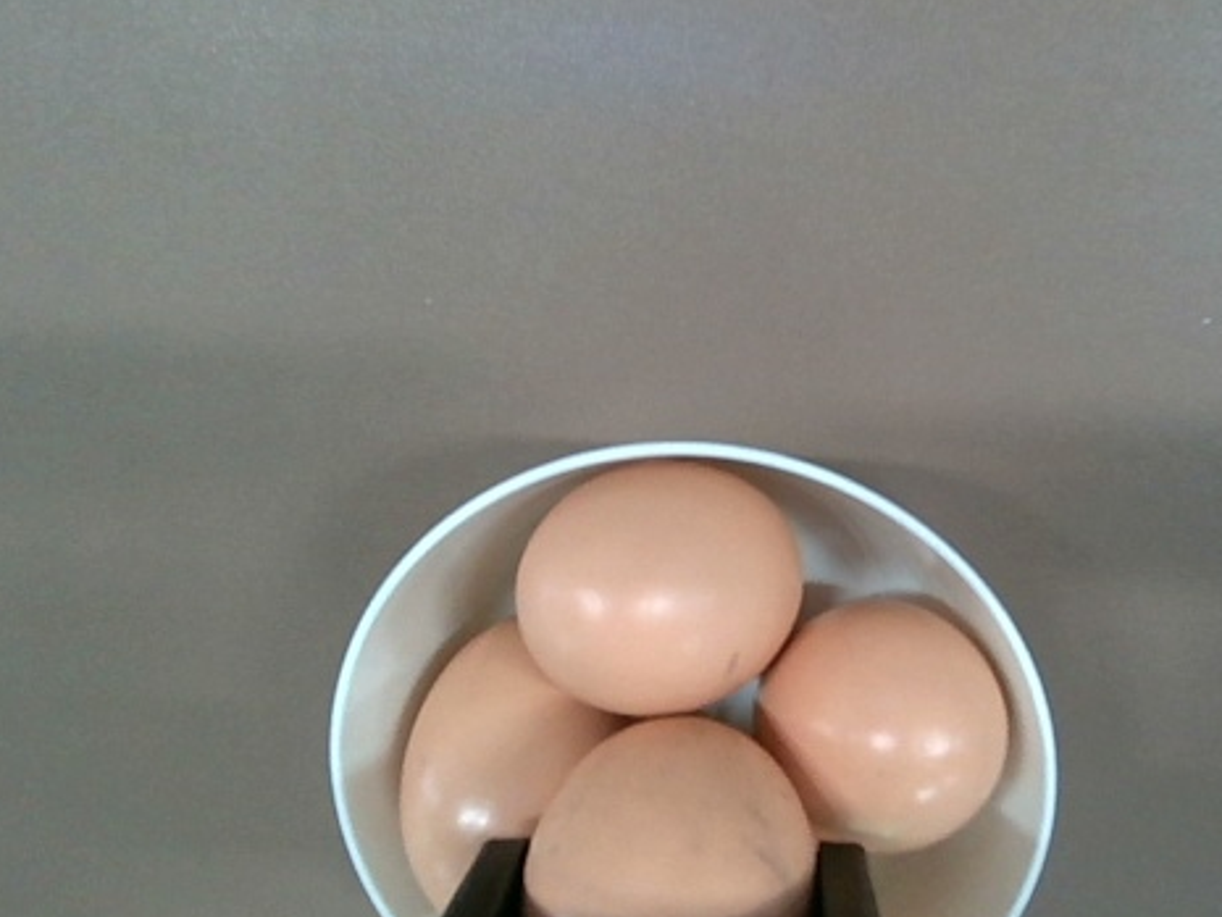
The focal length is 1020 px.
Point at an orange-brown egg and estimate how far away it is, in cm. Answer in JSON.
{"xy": [881, 708], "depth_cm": 15.9}
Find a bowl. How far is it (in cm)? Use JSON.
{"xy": [957, 894], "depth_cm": 17.7}
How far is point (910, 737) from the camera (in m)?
0.158
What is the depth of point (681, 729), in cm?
15.6
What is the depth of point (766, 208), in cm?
18.4
